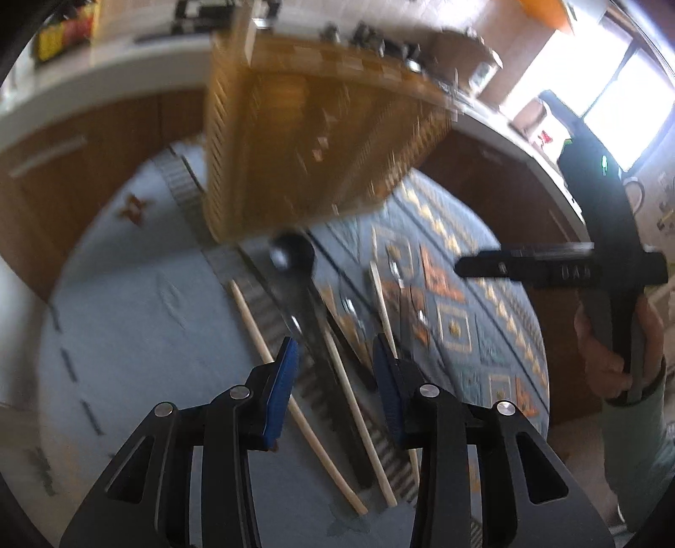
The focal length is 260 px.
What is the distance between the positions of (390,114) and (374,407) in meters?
0.202

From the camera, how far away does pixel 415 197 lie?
0.314 metres

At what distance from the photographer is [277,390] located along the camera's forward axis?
8.0 centimetres

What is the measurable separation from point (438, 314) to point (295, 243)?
0.150 meters

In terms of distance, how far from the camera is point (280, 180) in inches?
6.15

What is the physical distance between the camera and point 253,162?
131mm

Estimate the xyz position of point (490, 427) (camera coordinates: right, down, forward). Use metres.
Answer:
(0.046, 0.044, 0.058)

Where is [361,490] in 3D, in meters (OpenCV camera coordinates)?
(0.017, 0.149, 0.138)

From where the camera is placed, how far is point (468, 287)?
276 mm

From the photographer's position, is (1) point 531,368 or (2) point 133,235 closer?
(2) point 133,235

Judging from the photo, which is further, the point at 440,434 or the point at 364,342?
the point at 364,342

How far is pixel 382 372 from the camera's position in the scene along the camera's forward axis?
3.62 inches

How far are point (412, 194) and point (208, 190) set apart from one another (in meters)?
0.246

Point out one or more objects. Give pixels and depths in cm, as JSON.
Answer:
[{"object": "black spoon", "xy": [292, 253], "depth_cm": 19.1}, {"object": "beige slotted utensil basket", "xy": [303, 139], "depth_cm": 13.1}]

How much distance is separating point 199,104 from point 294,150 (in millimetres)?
210

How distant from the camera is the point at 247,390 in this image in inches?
2.97

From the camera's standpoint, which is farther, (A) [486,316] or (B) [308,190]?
(A) [486,316]

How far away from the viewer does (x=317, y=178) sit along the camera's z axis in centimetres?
17.2
